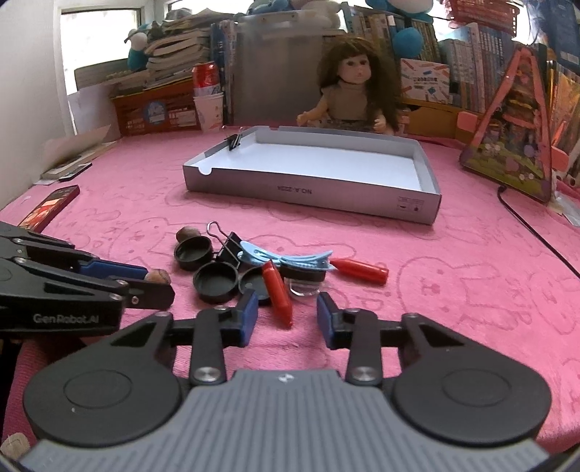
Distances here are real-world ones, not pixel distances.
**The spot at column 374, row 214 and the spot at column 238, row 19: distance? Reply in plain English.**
My estimate is 630 mm.

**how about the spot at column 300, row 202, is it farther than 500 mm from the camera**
no

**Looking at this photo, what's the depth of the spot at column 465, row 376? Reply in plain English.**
47 mm.

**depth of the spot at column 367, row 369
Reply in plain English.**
Looks like 58 mm.

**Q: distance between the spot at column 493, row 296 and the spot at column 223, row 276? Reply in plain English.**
Estimated: 216 mm.

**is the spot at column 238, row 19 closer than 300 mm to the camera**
no

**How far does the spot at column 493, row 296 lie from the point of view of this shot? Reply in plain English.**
About 165 mm.

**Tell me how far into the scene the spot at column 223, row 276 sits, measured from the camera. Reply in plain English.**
Roughly 198 mm.

